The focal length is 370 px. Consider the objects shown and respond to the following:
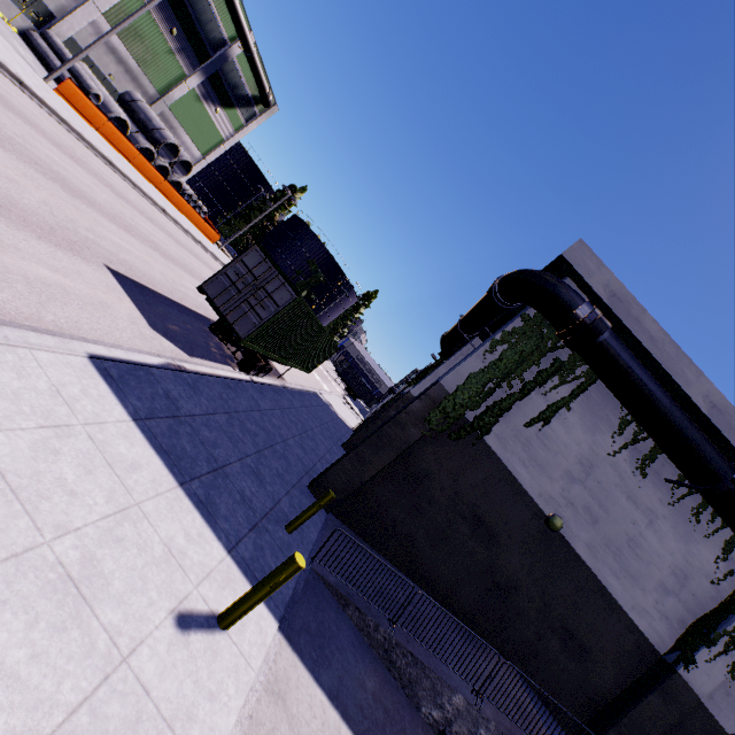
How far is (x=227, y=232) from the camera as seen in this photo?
58.7m

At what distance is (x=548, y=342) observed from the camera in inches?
446

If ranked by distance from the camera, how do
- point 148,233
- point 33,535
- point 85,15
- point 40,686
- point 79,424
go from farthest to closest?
point 85,15 > point 148,233 > point 79,424 > point 33,535 > point 40,686

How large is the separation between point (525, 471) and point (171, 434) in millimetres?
9543

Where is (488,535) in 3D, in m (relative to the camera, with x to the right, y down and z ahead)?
(3.58, 4.96, 10.84)

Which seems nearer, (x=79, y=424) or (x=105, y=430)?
(x=79, y=424)

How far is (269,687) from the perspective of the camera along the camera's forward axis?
4438 millimetres

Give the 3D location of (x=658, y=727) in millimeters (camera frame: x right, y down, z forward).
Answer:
(7761, 9598, 9797)

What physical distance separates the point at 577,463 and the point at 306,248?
54.6m

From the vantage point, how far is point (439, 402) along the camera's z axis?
1076cm

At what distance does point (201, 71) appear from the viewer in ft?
107

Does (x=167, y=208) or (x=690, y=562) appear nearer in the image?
(x=690, y=562)

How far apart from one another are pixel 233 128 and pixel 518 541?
46484 millimetres

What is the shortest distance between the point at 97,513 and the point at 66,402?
5.41 feet

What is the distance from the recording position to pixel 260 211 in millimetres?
59750

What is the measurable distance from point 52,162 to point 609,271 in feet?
57.7

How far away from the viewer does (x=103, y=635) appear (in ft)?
10.5

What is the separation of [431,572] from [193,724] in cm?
868

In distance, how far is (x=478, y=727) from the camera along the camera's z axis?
7176 mm

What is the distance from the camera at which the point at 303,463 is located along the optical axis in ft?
39.4

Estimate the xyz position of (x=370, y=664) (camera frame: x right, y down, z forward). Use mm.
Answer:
(54, 5566, 6891)

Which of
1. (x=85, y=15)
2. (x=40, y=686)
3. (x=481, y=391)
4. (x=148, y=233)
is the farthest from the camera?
(x=85, y=15)
